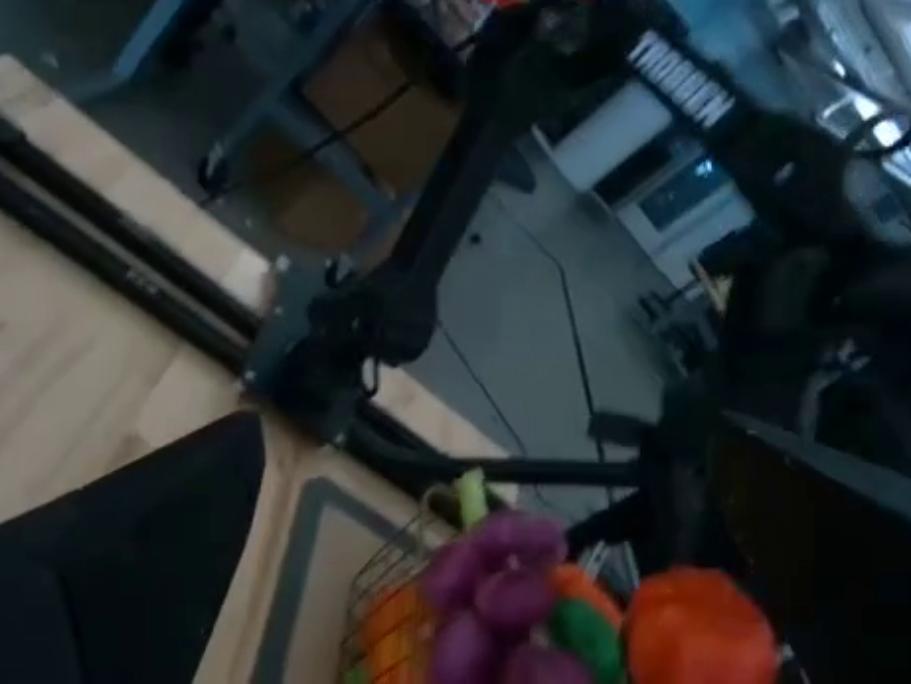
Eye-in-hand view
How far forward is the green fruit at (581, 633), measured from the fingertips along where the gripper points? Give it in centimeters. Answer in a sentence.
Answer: Projected onto the approach axis, the distance from the fingertips to the green fruit at (581, 633) comes to 23.6cm.
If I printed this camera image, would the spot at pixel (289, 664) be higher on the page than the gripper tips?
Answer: No.
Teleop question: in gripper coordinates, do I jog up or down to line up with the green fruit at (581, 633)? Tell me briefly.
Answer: You'd move down.
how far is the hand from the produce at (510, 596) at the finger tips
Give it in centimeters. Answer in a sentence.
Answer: The separation between the fingertips and the produce at (510, 596) measures 30.8cm.
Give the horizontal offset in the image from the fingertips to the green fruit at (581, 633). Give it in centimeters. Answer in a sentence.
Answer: Seen from the wrist camera, the green fruit at (581, 633) is offset from the fingertips by 8.5cm to the right.
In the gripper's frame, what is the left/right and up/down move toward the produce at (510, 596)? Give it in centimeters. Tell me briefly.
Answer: The gripper should go 3.2cm to the right and 22.3cm down.
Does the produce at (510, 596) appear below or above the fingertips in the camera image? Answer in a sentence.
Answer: In the camera image, the produce at (510, 596) is below the fingertips.
